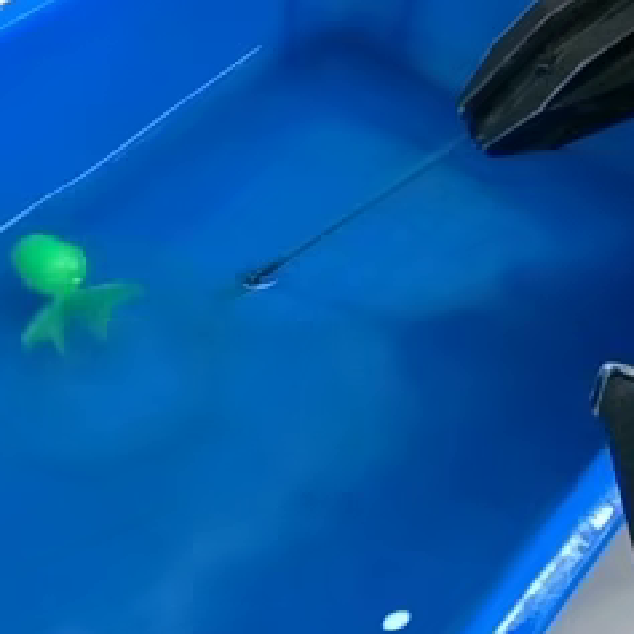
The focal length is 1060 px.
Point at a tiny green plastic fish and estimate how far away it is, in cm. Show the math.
Pixel: (52, 263)
Edge pixels: (27, 345), (84, 258)
Span in pixels = √((84 - 27)² + (345 - 258)²) = 104 px
True span ≈ 2.7 cm
Distance from the camera = focal length × true span / span in pixels = 1060 × 2.7 / 104 = 27.5 cm
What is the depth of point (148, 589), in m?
0.230
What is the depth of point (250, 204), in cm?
30.3
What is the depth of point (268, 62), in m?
0.338
